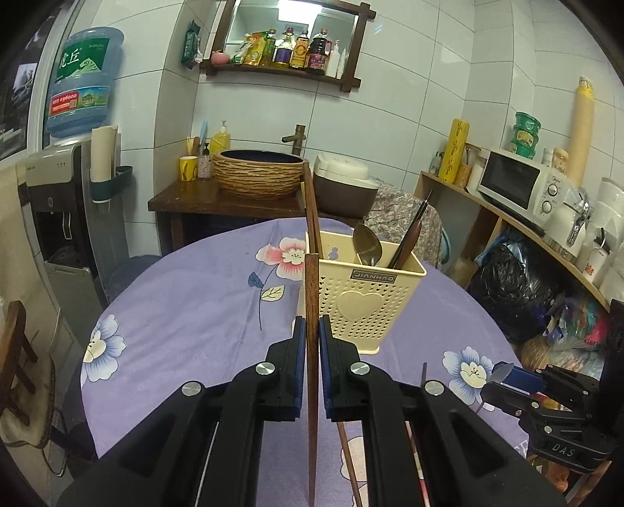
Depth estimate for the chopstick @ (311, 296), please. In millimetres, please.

Maybe 114 millimetres.

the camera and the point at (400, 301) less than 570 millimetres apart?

Yep

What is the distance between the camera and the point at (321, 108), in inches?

Around 39.7 inches.

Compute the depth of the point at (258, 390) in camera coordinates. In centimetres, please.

Somewhere near 7.0 centimetres.

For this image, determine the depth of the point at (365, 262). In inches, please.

Its depth is about 12.3 inches.

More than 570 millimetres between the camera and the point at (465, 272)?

Yep

